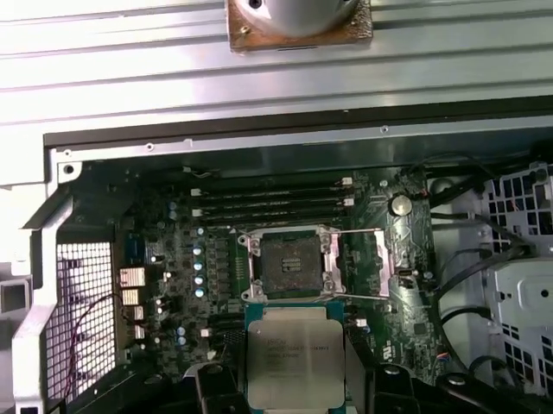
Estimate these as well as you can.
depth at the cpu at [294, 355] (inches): 5.9
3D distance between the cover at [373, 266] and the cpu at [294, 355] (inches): 8.3
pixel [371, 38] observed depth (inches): 14.6
